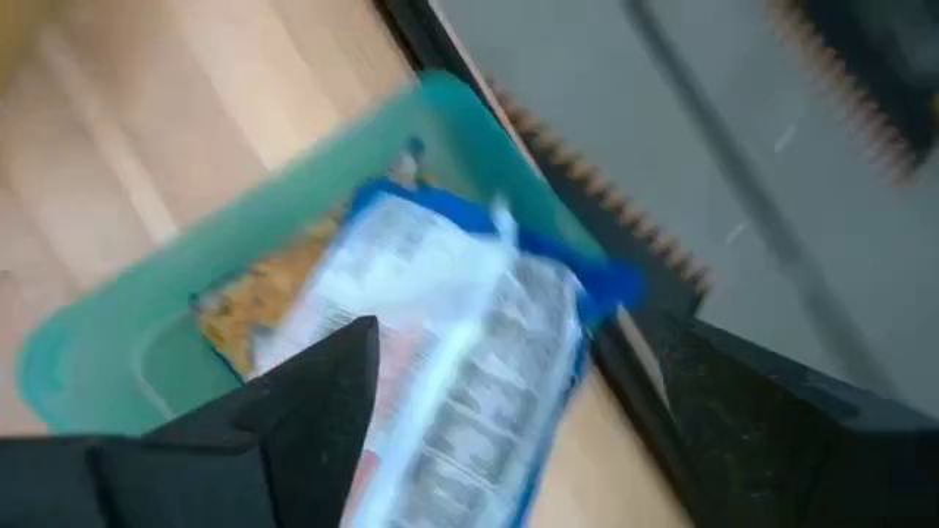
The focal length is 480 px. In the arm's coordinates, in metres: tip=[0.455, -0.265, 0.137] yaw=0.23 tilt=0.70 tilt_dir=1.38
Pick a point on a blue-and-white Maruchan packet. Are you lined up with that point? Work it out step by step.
Blue-and-white Maruchan packet: pixel (439, 338)
Spot straight below the gripper: (446, 361)
Offset right in the picture: about -0.002 m
Offset up in the picture: about 0.008 m
Picture right, in the arm's axes = (cos(yaw), sin(yaw)) = (cos(0.23), sin(0.23)) = (0.974, 0.228)
Picture up, in the arm's axes = (-sin(yaw), cos(yaw)) = (-0.228, 0.974)
Move = offset right * picture right + offset up * picture up = -0.002 * (0.974, 0.228) + 0.008 * (-0.228, 0.974) = (-0.004, 0.007) m
Target = tip + move = (0.455, -0.265) + (-0.004, 0.007) = (0.451, -0.258) m
Distance to move = sqrt((-0.004)^2 + 0.007^2) = 0.008 m
Lined up (within 0.02 m)? 0.008 < 0.02, so yes
